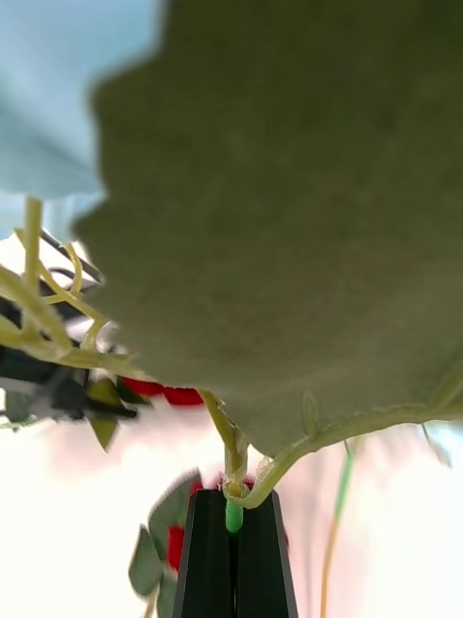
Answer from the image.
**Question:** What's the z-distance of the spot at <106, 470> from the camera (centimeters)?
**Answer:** 36.5

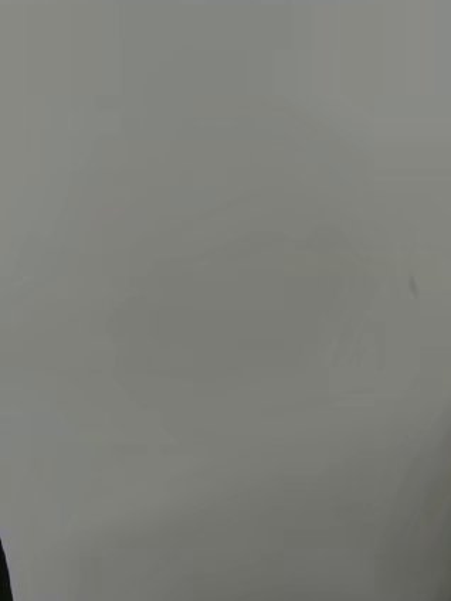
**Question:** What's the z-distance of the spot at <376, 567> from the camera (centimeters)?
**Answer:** 19.4

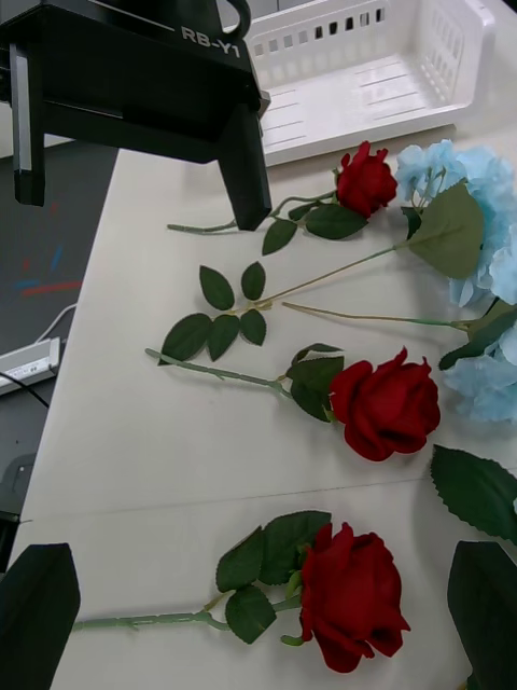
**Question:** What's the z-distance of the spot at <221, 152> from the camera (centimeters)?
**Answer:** 22.8

